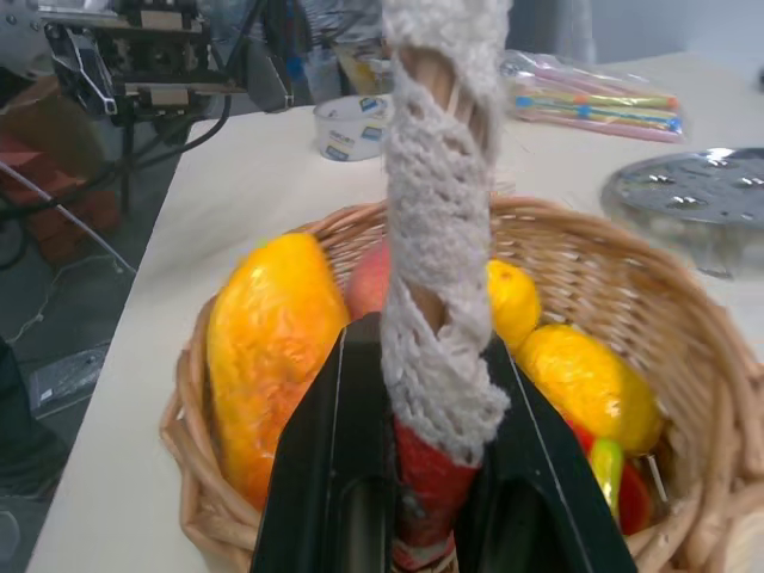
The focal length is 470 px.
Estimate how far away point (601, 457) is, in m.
0.184
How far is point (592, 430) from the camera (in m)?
0.200
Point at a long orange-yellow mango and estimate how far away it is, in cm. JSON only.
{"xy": [269, 346], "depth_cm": 16.0}
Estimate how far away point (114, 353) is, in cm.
32.9
